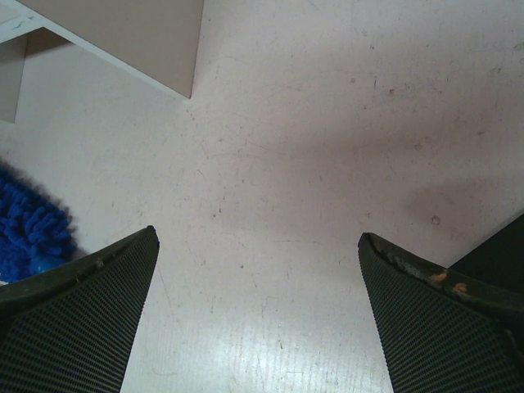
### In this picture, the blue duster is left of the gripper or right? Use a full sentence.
To center on the blue duster, the arm must translate left.

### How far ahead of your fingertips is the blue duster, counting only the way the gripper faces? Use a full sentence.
In the pointing direction, the distance still to close between the jaws and the blue duster is 8.1 centimetres.

